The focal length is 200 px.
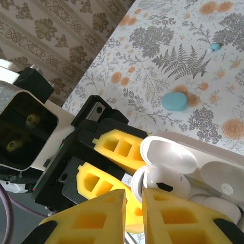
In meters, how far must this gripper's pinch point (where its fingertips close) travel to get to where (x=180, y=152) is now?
0.03

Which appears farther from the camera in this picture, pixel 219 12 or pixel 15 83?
pixel 219 12

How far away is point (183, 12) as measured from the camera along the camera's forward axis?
0.54 meters

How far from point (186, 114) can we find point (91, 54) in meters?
0.48

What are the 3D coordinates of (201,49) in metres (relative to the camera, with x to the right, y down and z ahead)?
(0.193, -0.175, 0.469)

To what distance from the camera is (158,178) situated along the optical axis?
3.72 inches

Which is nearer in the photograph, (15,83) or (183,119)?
(15,83)

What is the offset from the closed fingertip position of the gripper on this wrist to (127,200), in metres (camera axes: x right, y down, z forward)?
(-0.003, 0.010, 0.023)

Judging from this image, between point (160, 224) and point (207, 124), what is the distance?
38.6 cm

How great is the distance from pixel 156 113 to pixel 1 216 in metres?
0.66

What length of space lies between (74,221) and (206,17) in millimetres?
568

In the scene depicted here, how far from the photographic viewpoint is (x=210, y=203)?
0.09 metres

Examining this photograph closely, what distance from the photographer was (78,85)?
0.70 meters

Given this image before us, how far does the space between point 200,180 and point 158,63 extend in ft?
1.56

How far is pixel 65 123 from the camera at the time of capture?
166 millimetres

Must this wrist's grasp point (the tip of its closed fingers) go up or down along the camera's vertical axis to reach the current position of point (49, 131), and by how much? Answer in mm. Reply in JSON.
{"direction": "up", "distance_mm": 29}

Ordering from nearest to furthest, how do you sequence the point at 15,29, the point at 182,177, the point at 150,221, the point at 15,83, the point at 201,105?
the point at 150,221 < the point at 182,177 < the point at 15,83 < the point at 201,105 < the point at 15,29

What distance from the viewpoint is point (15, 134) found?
11.4 centimetres

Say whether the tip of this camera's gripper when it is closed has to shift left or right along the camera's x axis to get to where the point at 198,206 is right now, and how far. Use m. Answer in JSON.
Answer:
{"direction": "right", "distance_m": 0.022}

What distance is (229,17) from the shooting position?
1.483 ft

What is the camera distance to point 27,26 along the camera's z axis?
1.947ft

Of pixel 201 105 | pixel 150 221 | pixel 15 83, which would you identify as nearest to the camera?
pixel 150 221

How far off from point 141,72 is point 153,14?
20.0cm

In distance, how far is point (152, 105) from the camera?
0.50 m

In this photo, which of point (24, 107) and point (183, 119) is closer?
point (24, 107)

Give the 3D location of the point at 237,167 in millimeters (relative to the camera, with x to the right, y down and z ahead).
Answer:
(50, 20, 83)

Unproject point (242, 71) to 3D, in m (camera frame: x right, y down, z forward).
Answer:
(0.251, -0.105, 0.398)
